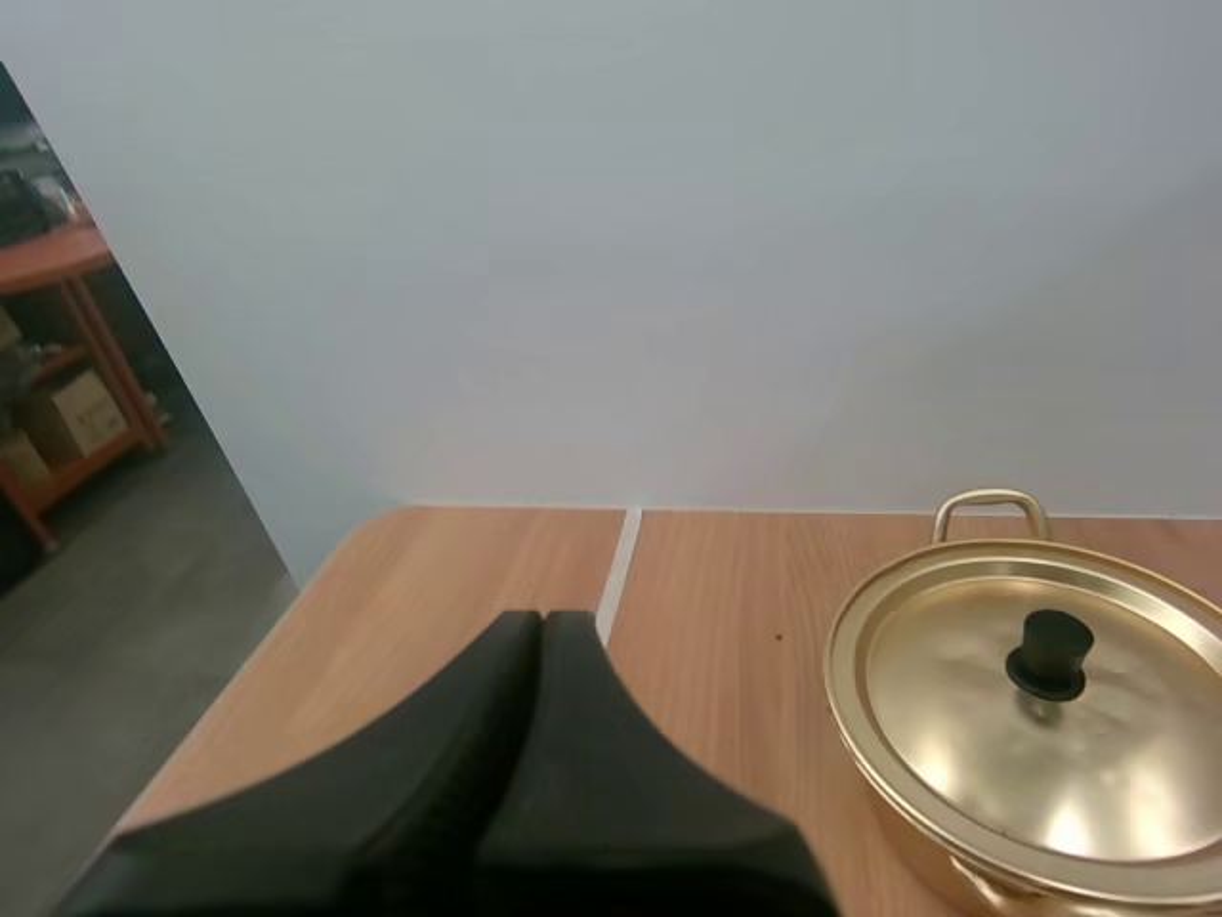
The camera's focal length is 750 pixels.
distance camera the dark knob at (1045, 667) 10.8 inches
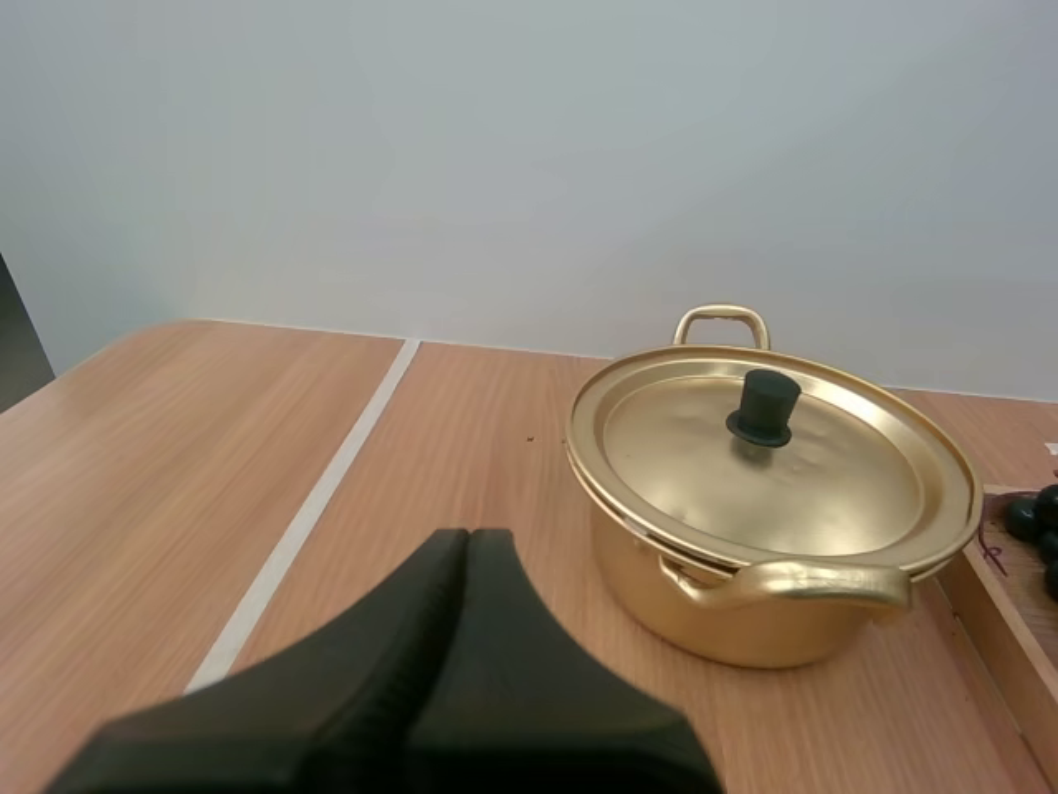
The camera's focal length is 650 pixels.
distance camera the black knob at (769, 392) 10.3 inches
